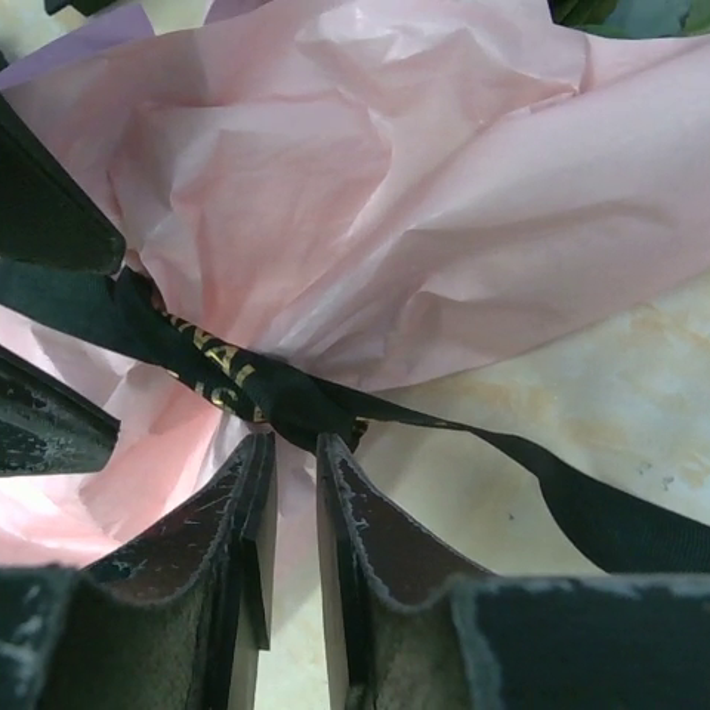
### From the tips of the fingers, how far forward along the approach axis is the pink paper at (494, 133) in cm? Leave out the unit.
4.5

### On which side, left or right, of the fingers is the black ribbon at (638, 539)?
right

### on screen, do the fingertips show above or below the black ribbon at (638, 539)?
above

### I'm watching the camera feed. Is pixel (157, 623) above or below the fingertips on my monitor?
below

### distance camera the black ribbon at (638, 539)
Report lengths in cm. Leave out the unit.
18.2

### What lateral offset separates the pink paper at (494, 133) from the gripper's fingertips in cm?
right by 4.4

